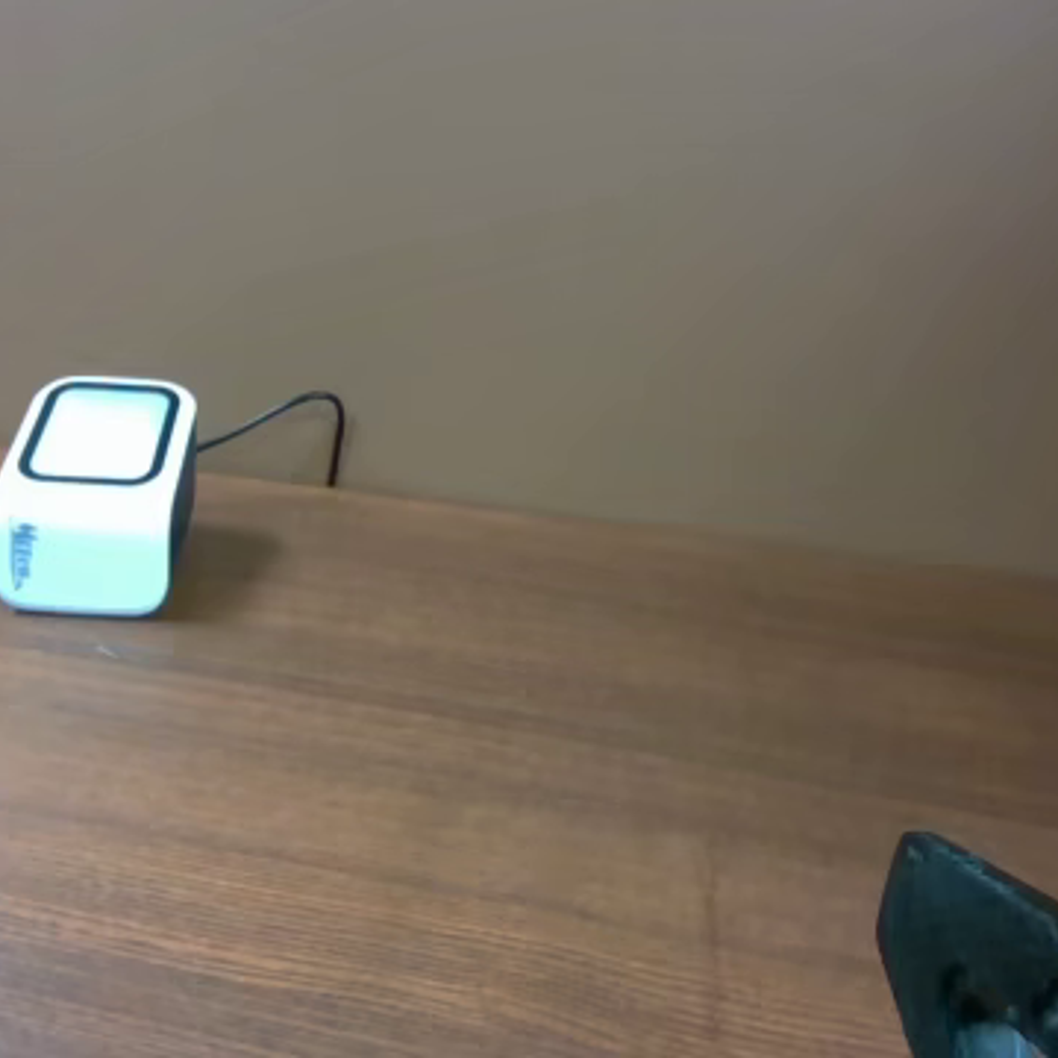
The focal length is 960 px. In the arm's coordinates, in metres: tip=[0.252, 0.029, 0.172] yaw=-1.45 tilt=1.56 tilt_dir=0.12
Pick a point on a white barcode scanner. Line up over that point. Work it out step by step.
White barcode scanner: at (95, 486)
Going straight down, the gripper lands: below the image
Error right in the image ≈ -0.154 m
Error up in the image ≈ 0.363 m
Image right, in the arm's axes = (cos(yaw), sin(yaw)) = (cos(-1.45), sin(-1.45)) = (0.121, -0.993)
Image up, in the arm's axes = (-sin(yaw), cos(yaw)) = (0.993, 0.121)
Move = error right × image right + error up × image up = -0.154 × (0.121, -0.993) + 0.363 × (0.993, 0.121) = (0.342, 0.197) m
New position = tip + move = (0.252, 0.029) + (0.342, 0.197) = (0.594, 0.226) m
Length of the move = √(0.342² + 0.197²) = 0.395 m
Lined up already (within 0.02 m)? 0.395 ≥ 0.02, so no
